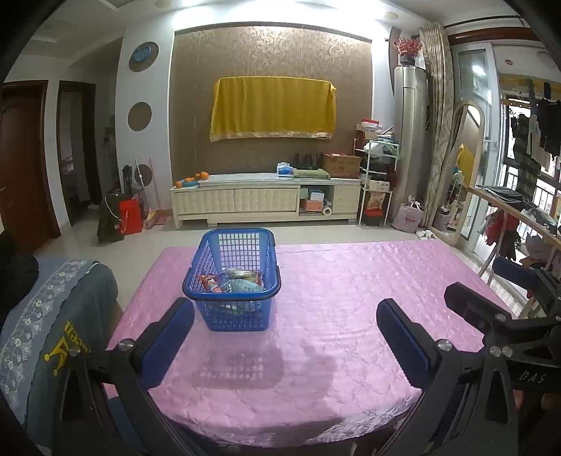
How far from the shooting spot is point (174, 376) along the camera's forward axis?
288 millimetres

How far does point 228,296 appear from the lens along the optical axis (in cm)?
33.1

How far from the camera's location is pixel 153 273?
0.556 metres

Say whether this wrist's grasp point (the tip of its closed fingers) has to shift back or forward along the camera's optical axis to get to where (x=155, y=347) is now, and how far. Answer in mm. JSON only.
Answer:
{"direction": "back", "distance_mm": 63}

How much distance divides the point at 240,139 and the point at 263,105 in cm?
40.3

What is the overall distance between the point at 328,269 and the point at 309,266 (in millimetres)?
58

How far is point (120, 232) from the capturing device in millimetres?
1548

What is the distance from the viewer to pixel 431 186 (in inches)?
69.89

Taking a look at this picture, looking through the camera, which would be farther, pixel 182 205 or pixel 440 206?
pixel 440 206

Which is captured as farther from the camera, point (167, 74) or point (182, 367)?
point (167, 74)

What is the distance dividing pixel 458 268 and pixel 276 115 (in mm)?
1810

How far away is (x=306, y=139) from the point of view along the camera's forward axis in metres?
1.932

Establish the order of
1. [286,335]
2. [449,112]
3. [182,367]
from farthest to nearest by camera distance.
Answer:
[449,112], [286,335], [182,367]

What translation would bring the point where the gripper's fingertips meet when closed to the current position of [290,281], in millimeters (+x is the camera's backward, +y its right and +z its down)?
(-439, 18, 88)

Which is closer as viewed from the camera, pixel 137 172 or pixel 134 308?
pixel 134 308

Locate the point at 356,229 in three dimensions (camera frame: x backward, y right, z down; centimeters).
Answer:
(-187.9, 65.7, -5.2)

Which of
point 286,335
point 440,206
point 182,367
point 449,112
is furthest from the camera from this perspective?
point 440,206

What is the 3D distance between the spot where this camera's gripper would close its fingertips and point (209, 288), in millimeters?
291

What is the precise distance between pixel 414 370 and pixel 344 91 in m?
2.301

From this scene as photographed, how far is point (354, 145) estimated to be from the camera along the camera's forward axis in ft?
6.519

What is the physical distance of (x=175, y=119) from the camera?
1676 mm

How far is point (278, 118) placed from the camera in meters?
1.748

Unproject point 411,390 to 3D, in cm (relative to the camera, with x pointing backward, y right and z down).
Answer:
(-26.3, 23.3, 28.5)

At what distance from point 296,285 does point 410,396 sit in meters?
0.392

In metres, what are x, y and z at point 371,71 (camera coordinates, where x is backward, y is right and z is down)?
(-1.628, 0.916, -1.733)

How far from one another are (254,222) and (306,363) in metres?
1.622

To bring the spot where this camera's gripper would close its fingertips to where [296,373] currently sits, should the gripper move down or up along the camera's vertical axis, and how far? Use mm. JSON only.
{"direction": "down", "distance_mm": 211}
